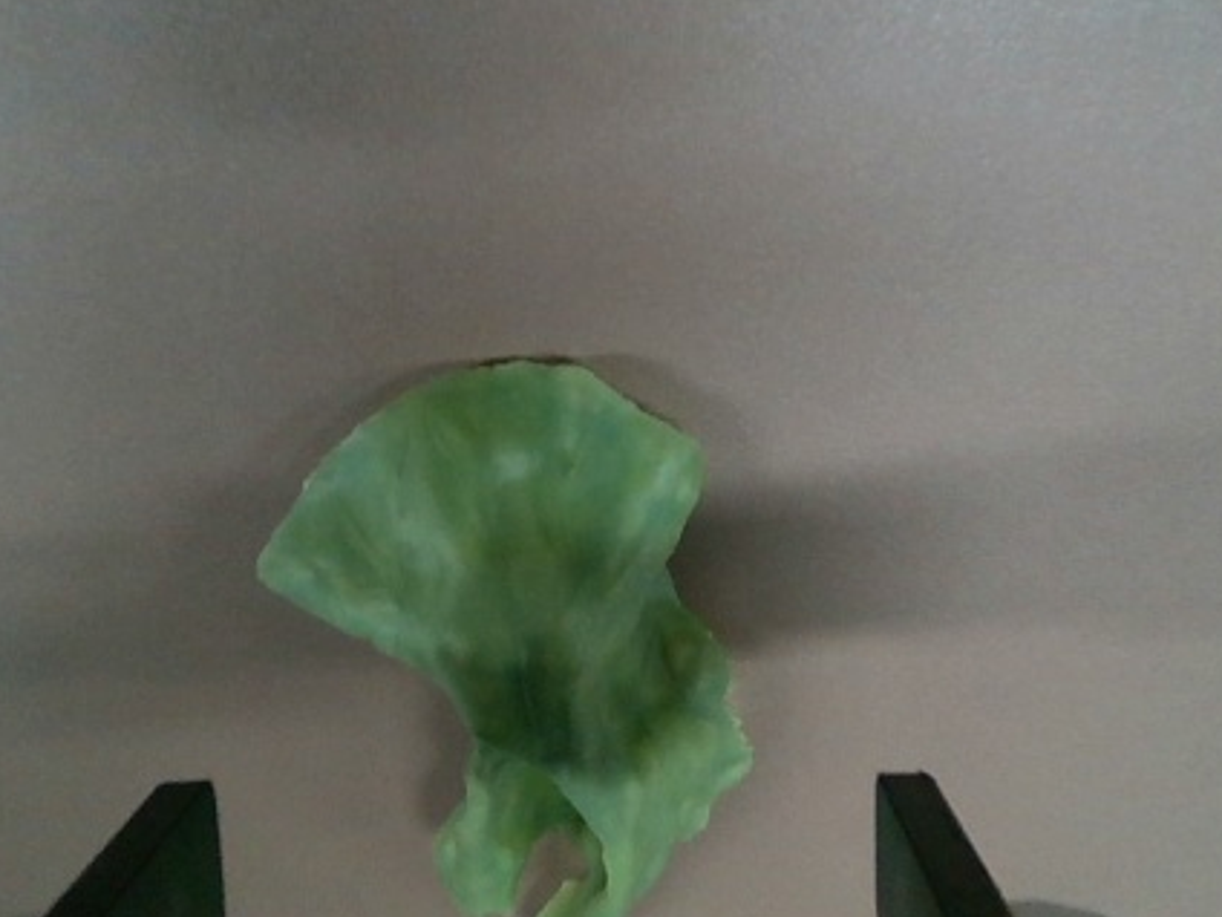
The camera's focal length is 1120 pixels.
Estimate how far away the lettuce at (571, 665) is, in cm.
19.8
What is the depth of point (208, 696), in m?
0.217
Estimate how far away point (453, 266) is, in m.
0.183
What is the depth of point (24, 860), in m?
0.233
